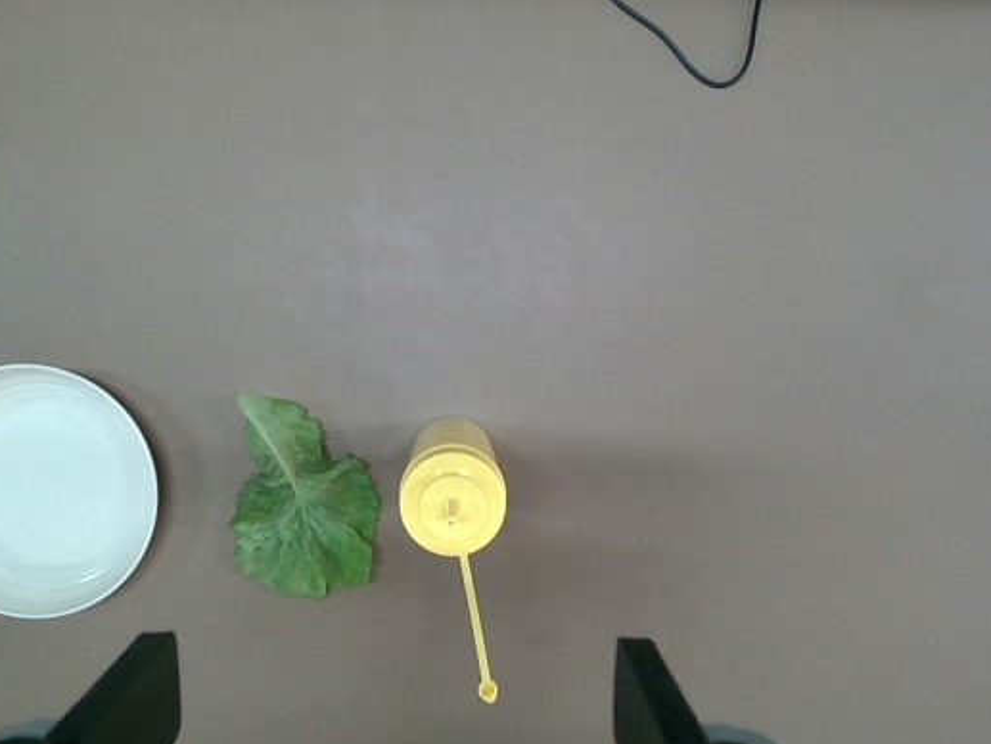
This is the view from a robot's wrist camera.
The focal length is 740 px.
[request] For a person standing where the camera is and facing the same way, which hand, right or left, is nearer to the lettuce leaf?
[reply] left
[request] Moving the lettuce leaf away from the photo's centre by pulling: which side is the puller on, left or right?
[reply] left
